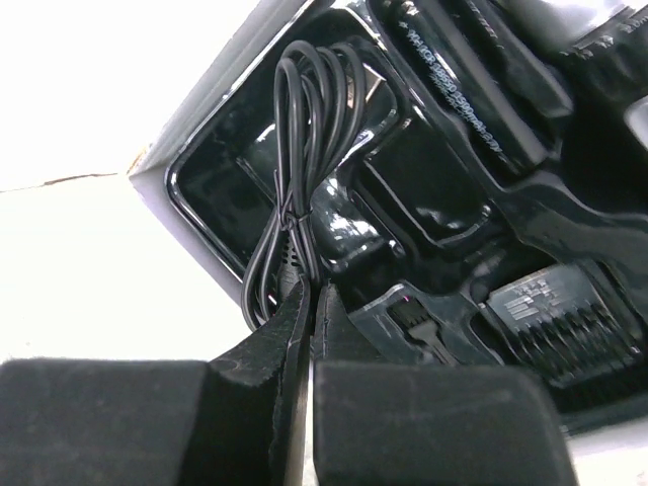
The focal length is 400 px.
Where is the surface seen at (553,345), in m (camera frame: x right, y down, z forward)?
(0.087, 0.041, 0.156)

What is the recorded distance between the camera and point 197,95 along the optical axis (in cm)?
14.2

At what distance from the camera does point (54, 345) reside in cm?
35.3

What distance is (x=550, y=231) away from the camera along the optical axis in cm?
13.6

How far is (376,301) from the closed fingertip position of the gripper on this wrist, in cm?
3.2

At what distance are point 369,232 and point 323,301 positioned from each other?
0.08 metres

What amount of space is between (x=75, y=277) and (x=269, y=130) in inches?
8.58

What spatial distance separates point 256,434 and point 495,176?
0.11 metres

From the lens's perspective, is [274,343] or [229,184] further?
[229,184]

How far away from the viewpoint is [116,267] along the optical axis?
0.28m

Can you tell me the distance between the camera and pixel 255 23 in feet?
0.41

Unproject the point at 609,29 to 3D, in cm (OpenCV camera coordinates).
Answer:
(7.7, -5.8, 10.9)

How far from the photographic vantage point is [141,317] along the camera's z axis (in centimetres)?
29.9

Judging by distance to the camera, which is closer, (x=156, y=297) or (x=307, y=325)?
(x=307, y=325)

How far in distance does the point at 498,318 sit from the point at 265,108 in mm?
129

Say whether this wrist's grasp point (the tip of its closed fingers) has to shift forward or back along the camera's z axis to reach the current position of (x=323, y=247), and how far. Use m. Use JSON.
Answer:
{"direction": "forward", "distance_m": 0.060}

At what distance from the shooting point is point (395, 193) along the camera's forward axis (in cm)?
18.1

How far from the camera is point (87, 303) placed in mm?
311

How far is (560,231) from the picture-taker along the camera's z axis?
0.13 m

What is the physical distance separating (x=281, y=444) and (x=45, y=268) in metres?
0.33

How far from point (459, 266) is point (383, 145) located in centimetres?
6.2

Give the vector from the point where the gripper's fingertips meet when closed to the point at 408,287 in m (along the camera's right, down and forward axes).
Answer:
(0.036, 0.000, 0.012)

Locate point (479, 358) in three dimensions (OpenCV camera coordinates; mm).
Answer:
(61, 49, 165)

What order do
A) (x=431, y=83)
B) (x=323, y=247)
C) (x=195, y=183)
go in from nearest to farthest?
1. (x=431, y=83)
2. (x=195, y=183)
3. (x=323, y=247)

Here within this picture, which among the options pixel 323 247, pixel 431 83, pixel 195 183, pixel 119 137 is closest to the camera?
pixel 431 83

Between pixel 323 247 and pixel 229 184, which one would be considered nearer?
pixel 229 184

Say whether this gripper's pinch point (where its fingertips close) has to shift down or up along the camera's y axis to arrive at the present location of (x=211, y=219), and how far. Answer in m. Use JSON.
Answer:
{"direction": "up", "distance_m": 0.028}
